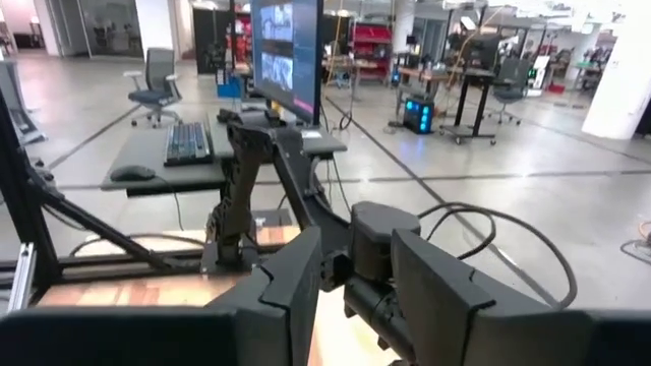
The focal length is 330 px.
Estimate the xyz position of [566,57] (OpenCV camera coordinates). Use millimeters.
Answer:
(4200, -2216, 5721)

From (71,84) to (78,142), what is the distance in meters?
2.49

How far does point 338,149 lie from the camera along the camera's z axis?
1.19 meters

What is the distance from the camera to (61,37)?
5.46 meters

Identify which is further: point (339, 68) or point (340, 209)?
point (339, 68)

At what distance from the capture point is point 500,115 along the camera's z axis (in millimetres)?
5816

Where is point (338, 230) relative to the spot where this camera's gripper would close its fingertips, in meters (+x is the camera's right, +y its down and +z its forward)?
(0.006, 0.041, 0.320)

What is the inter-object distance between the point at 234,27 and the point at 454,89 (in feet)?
12.21

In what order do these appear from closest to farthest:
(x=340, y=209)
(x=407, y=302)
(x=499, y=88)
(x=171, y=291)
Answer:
(x=407, y=302)
(x=171, y=291)
(x=340, y=209)
(x=499, y=88)

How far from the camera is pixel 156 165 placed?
1.09 m

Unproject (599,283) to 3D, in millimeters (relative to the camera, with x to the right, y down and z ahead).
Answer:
(1838, 663, 2197)

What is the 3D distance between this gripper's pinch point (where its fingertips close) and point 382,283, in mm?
261

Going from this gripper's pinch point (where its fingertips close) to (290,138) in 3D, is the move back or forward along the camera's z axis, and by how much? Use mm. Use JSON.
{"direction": "forward", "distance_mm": 357}

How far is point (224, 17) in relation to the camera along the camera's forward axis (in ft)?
17.45

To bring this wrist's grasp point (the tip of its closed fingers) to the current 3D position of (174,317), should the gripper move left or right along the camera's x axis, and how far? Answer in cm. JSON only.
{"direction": "left", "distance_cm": 2.7}

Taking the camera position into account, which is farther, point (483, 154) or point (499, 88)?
point (499, 88)

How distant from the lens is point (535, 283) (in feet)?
7.03

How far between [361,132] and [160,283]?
4286 mm

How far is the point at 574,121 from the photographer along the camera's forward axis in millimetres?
5805

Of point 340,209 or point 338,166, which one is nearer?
point 340,209

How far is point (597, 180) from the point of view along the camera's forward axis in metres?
3.79

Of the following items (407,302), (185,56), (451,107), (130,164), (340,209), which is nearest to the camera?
(407,302)

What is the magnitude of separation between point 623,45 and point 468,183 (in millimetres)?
3632

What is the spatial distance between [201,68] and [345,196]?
13.612 feet

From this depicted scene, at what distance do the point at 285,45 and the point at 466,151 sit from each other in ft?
12.69

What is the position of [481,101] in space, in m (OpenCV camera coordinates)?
(2.206, -1.175, 4.651)

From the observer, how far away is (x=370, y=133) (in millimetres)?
4785
